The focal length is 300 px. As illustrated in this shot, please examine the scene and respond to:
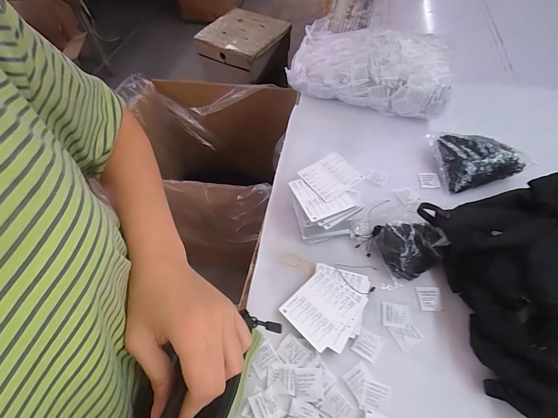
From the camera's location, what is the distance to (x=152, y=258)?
0.26m

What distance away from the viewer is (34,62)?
0.684 ft

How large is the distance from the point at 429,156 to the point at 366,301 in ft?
1.20

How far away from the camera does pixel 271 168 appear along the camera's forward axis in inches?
56.66

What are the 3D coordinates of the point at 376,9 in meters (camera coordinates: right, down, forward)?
(0.392, -0.799, 1.212)

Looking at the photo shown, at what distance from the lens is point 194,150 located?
147.8cm

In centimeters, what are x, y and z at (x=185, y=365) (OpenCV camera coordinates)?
(-6.1, 10.2, 19.8)

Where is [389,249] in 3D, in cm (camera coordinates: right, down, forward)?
(19.1, 7.0, 52.1)

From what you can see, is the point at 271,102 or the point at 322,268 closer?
the point at 322,268

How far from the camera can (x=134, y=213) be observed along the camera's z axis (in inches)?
11.50

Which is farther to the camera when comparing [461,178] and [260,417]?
[461,178]

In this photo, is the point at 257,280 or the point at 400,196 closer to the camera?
the point at 257,280

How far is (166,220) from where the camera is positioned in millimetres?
303

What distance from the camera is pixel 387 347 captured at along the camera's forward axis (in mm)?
465

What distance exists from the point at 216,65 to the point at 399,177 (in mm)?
1430

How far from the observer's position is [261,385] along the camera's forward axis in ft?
1.44

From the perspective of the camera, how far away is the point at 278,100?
3.848 ft

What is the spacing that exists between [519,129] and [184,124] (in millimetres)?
1251

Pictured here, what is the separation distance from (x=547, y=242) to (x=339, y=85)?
0.55 meters

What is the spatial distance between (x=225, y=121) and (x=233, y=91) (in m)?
0.18

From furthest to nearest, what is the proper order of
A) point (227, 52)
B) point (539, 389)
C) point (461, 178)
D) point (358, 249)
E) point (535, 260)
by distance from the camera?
point (227, 52) → point (461, 178) → point (358, 249) → point (535, 260) → point (539, 389)

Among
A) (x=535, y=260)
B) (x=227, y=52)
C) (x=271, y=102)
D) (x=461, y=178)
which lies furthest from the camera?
(x=227, y=52)

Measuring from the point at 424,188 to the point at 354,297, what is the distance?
307mm
